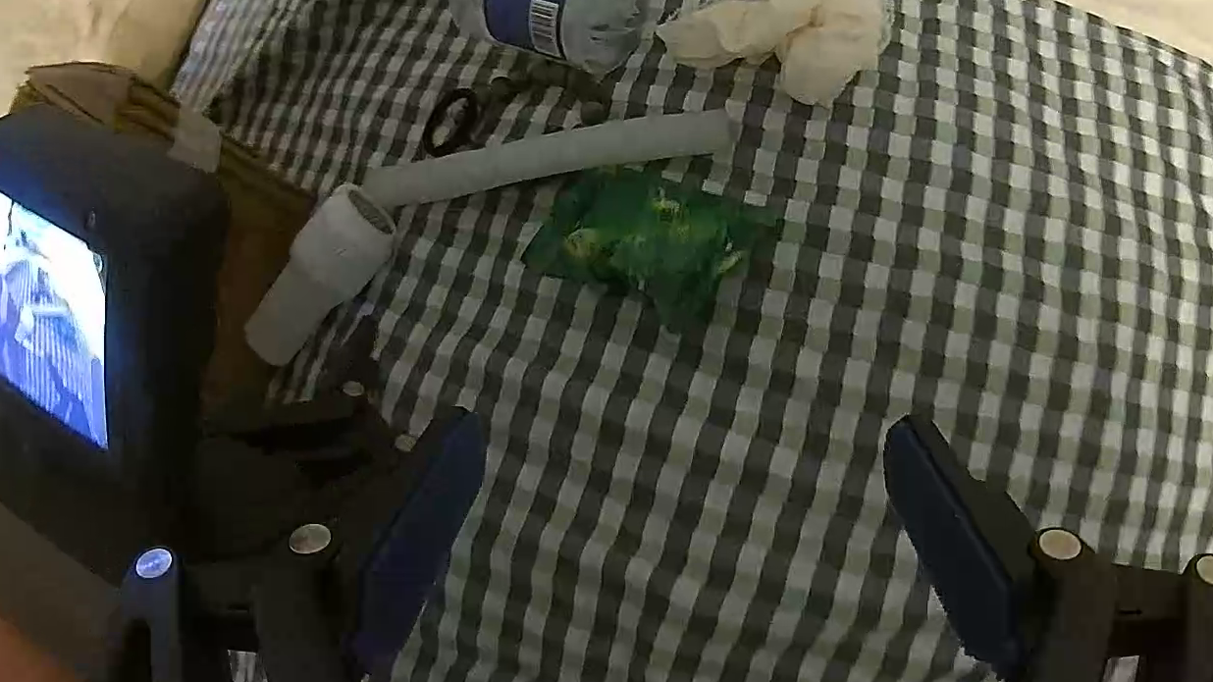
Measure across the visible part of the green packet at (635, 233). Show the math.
Actual size: about 8.1 cm
Edge pixels: (555, 198), (731, 275)
Size in the image = sqrt((731 - 555)^2 + (275 - 198)^2) = 192 px
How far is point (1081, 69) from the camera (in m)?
0.24
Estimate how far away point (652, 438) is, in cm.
22.4
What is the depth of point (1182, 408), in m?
0.19
